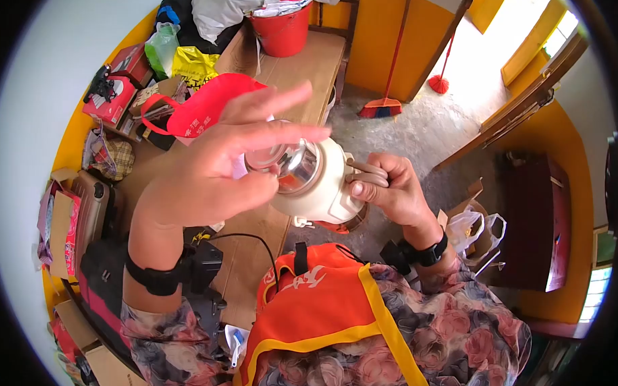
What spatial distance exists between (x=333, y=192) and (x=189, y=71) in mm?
1083

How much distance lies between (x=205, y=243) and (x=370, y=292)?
19.9cm

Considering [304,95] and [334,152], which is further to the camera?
[334,152]

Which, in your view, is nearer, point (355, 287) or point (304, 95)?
point (304, 95)

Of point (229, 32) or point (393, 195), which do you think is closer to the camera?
point (393, 195)

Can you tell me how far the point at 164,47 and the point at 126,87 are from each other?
270mm

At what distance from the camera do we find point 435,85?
4.953 ft

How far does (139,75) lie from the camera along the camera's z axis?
673mm

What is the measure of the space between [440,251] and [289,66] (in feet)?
3.604

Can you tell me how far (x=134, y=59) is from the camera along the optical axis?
0.590 meters

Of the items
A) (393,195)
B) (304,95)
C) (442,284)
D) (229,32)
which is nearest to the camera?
(304,95)

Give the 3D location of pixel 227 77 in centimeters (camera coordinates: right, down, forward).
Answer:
(-24.3, -34.4, 51.6)

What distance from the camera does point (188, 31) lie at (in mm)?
680

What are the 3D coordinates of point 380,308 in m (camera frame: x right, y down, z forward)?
(0.079, 0.129, 0.196)

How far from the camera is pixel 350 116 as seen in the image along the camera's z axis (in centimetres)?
144.9

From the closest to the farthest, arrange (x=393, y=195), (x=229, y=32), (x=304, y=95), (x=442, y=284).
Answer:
(x=304, y=95), (x=393, y=195), (x=442, y=284), (x=229, y=32)

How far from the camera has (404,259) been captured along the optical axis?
0.903 ft

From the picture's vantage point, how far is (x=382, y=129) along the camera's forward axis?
4.824 ft

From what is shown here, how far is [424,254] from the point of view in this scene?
257 mm

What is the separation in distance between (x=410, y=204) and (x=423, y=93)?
1.816m

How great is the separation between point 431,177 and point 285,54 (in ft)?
4.200

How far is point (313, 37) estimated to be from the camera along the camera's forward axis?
1046 millimetres

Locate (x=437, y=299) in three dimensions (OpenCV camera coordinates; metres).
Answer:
(0.152, 0.128, 0.188)
